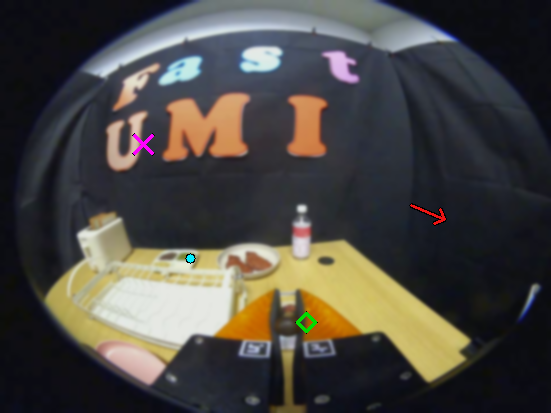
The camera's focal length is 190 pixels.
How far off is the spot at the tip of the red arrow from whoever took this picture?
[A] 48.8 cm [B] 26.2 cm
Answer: A
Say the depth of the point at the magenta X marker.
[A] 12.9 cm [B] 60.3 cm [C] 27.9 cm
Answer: B
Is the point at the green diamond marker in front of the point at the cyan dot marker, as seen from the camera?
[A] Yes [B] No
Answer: A
